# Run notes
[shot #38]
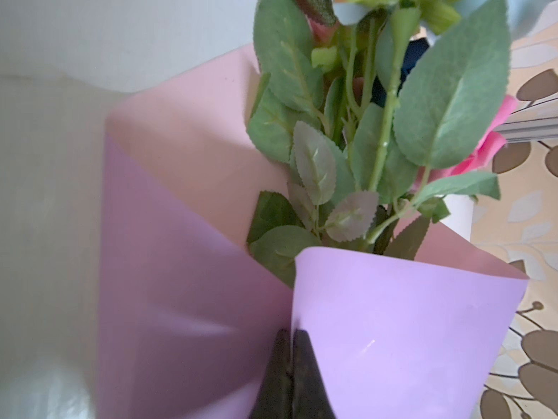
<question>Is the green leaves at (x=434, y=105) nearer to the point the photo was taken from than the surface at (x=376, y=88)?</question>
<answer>yep</answer>
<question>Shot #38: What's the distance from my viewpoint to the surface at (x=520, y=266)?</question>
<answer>Maybe 507 millimetres.</answer>
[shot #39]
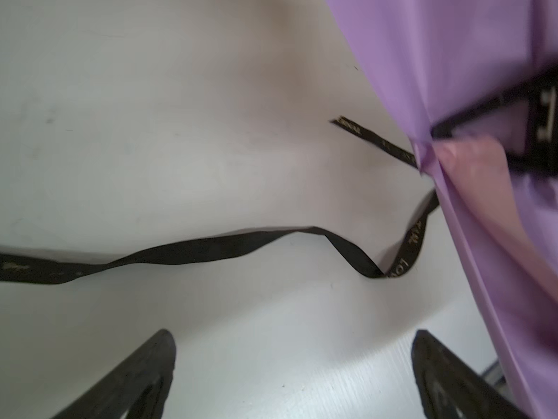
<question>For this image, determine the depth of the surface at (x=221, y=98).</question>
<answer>346 millimetres, roughly.</answer>
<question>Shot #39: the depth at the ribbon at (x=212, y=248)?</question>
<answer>Roughly 267 millimetres.</answer>
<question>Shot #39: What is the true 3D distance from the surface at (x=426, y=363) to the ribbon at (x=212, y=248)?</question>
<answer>Close to 224 millimetres.</answer>
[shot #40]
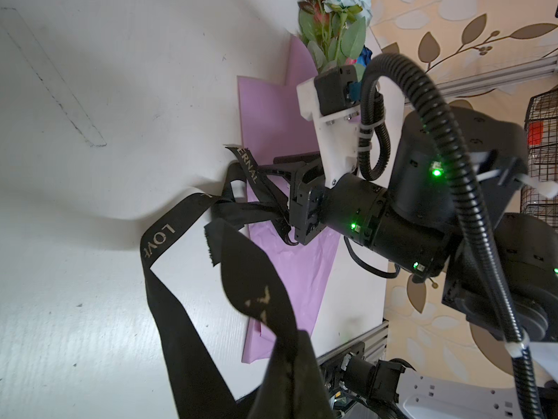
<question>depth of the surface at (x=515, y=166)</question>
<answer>120 millimetres, roughly.</answer>
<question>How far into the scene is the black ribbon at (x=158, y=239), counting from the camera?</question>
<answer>Looks like 230 millimetres.</answer>
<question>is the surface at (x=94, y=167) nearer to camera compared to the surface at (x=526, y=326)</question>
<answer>nope</answer>
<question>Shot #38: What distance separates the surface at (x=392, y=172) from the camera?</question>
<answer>Depth: 103 millimetres.</answer>
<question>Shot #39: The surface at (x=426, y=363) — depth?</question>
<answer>Around 81 millimetres.</answer>
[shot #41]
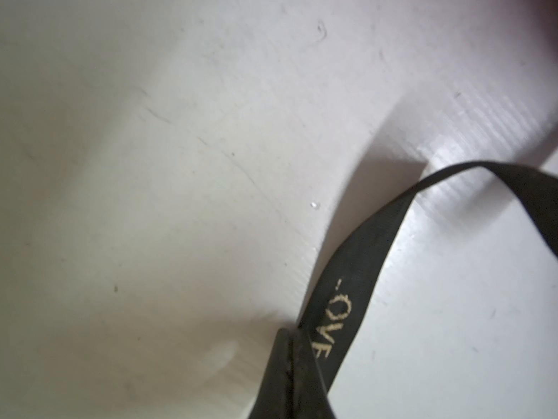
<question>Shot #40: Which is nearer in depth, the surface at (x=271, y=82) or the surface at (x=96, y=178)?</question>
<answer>The surface at (x=96, y=178) sits closer.</answer>
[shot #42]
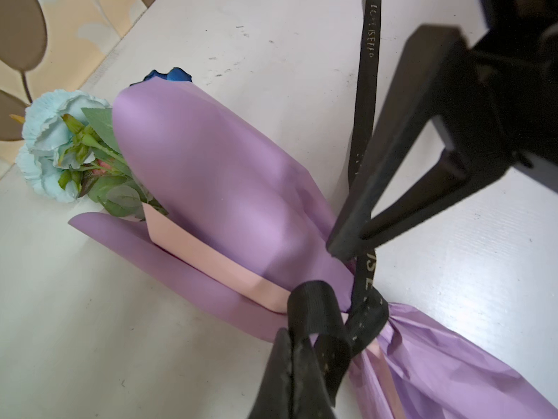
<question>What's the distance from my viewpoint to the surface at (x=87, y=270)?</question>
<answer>Approximately 273 millimetres.</answer>
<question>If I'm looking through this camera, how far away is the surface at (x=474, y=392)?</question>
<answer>The camera is 130 millimetres from the surface at (x=474, y=392).</answer>
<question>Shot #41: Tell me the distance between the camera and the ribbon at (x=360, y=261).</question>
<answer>I'd say 88 millimetres.</answer>
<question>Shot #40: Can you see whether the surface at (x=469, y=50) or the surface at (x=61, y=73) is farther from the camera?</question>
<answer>Looks like the surface at (x=469, y=50).</answer>
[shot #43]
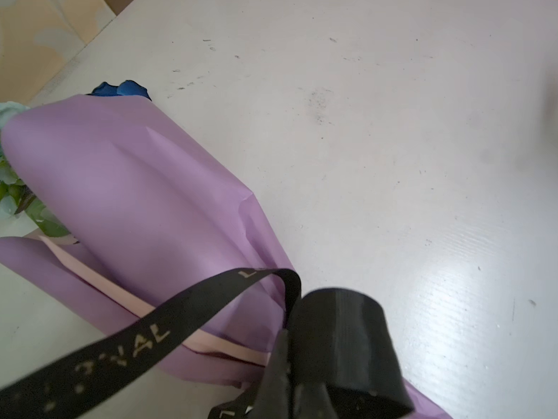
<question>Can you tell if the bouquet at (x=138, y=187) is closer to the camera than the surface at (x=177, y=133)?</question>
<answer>yep</answer>
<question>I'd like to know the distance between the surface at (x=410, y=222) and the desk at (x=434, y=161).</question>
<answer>Somewhere around 75 millimetres.</answer>
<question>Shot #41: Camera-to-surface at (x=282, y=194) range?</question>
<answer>Depth: 83 millimetres.</answer>
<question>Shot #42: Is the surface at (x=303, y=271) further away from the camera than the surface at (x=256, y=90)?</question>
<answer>nope</answer>
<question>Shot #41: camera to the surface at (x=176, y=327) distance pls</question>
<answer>It's 93 millimetres away.</answer>
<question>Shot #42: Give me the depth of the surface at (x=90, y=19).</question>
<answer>409 millimetres from the camera.</answer>
